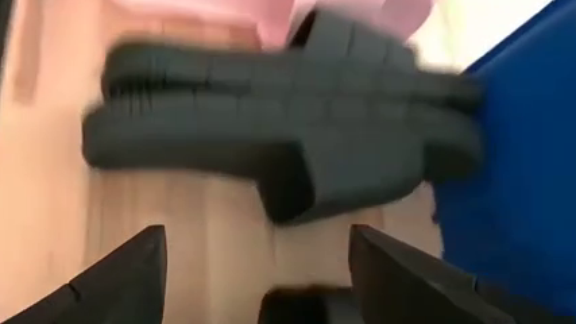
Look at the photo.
Operator: To group a napkin with the bin @ column 551, row 222, which side of the photo, right or left, should it be placed on?
Robot: Right
Operator: If this image were split down the middle into two tiles, which tile would hold the part of the bin @ column 551, row 222, right or left?
Robot: Right
